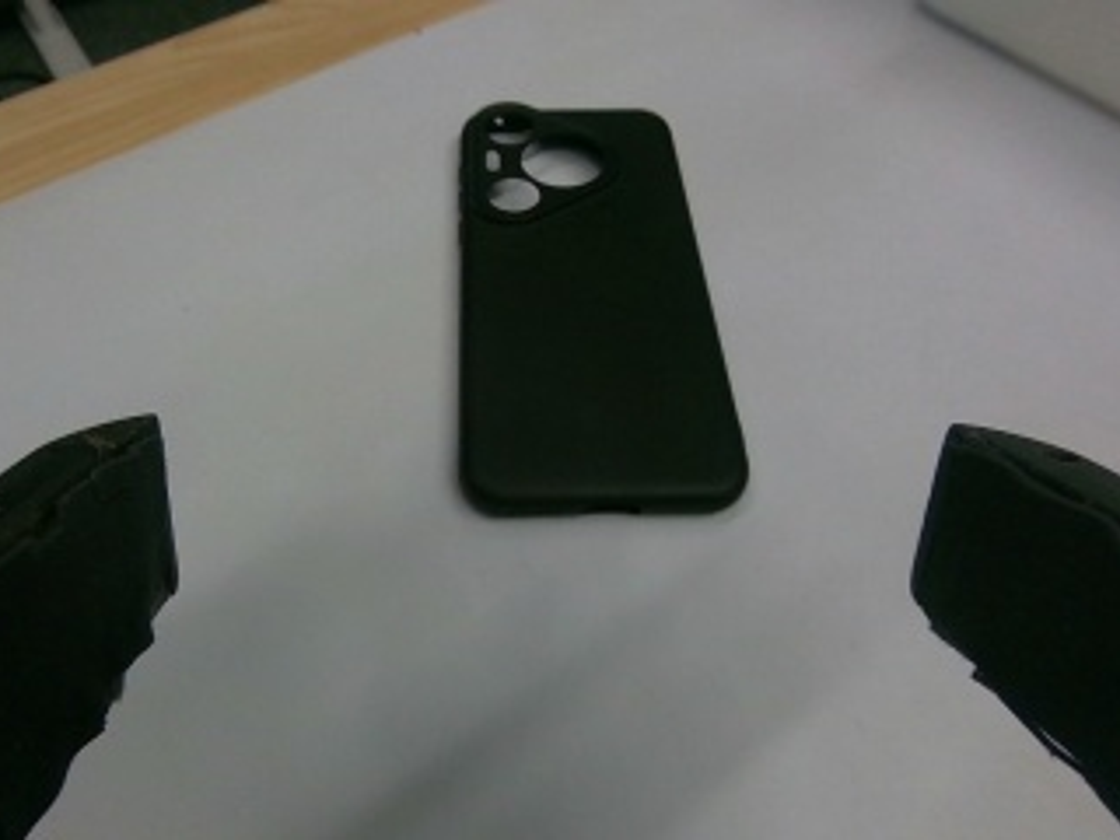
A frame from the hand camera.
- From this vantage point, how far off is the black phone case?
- approx. 224 mm
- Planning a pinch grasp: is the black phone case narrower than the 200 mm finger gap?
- yes
